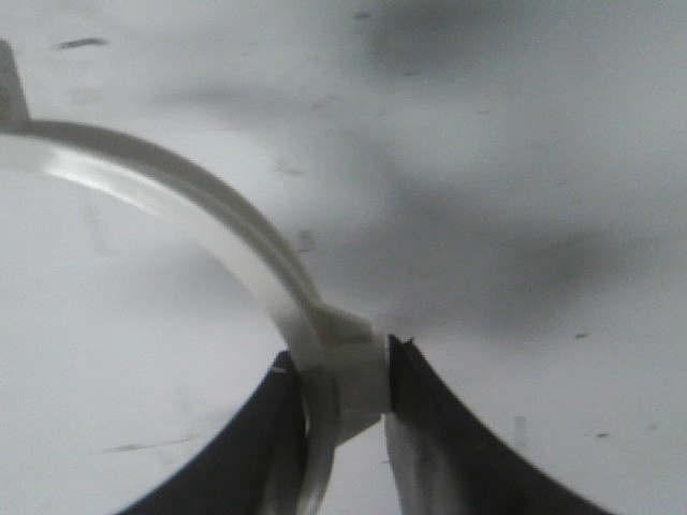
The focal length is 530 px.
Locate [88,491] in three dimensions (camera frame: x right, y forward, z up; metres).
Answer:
(-0.098, 0.207, -0.096)

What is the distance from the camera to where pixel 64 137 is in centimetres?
9.2

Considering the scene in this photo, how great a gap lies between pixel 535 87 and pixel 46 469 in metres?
0.225

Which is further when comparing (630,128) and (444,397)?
(630,128)

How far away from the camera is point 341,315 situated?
0.361ft

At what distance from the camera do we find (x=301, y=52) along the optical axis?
0.167m

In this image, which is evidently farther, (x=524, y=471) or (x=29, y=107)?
(x=29, y=107)

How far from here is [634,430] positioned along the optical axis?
0.220m

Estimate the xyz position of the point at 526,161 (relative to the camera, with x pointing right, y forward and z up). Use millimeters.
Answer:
(64, 183, 29)

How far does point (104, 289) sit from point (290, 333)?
0.356ft

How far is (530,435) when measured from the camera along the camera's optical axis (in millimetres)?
217

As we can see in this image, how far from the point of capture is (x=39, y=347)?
0.188m

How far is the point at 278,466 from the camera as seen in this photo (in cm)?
7.8

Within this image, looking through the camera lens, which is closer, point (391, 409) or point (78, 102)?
point (391, 409)

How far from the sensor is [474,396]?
0.209 meters

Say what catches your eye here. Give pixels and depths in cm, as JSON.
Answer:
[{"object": "pale tabletop", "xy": [515, 130], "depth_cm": 17.9}]

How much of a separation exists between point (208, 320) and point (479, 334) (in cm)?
10.1
